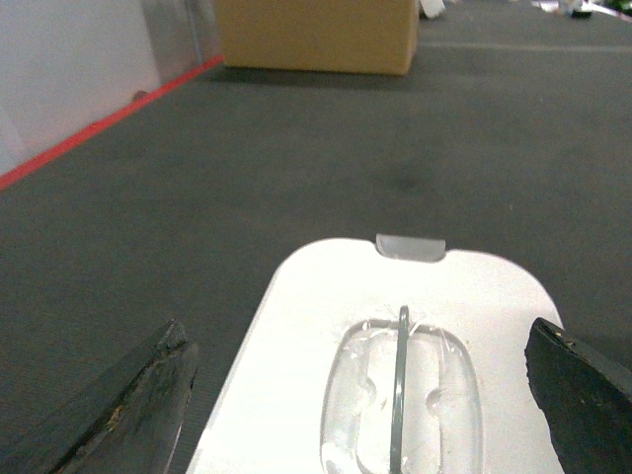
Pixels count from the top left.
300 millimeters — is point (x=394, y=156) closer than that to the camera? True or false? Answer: False.
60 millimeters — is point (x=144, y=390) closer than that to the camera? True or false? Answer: False.
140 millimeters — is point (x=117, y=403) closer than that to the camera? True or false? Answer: True.
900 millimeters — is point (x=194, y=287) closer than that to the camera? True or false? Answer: True.
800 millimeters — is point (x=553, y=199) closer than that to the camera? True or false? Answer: True.
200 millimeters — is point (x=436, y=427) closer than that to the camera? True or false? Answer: False.
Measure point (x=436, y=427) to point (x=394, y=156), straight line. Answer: About 412 millimeters.
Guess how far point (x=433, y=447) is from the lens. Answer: About 236 millimeters.
